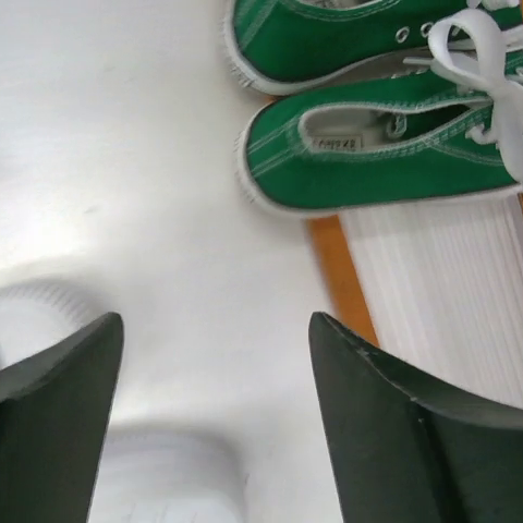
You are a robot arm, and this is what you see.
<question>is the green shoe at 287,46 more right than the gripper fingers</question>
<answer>Yep</answer>
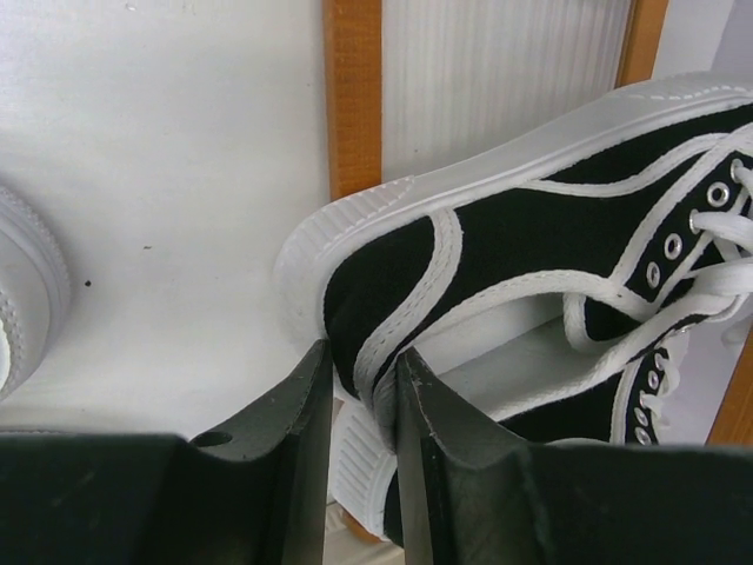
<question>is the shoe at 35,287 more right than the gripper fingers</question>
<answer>Nope</answer>
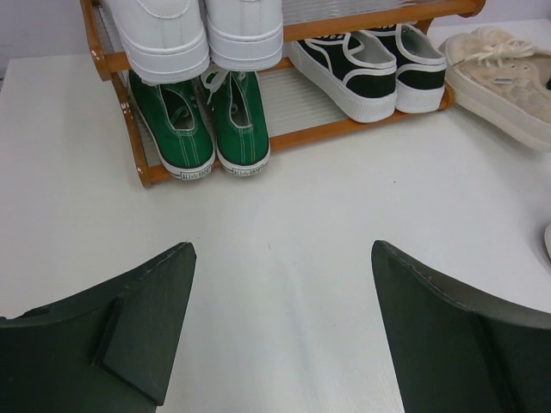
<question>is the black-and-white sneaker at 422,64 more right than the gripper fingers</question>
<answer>Yep</answer>
